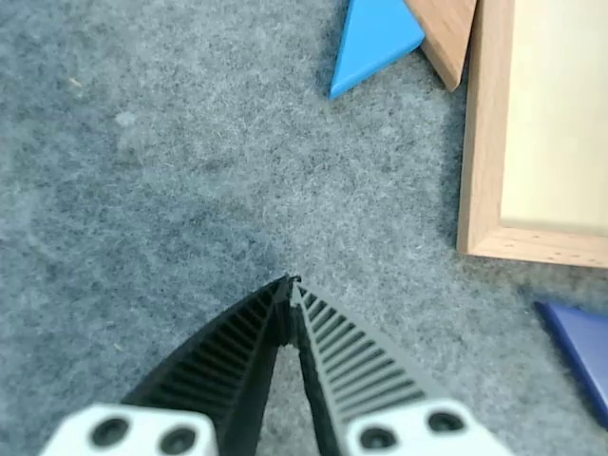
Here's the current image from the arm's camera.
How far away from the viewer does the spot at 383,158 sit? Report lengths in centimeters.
Looks like 13.7 cm.
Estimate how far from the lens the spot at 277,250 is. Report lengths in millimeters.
That's 135 mm.
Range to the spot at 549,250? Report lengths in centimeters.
It's 12.8 cm away.
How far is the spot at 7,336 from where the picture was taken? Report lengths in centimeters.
Somewhere near 13.1 cm.
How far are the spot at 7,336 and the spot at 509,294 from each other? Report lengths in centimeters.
My estimate is 15.6 cm.
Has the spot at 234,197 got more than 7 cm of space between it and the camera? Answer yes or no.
yes
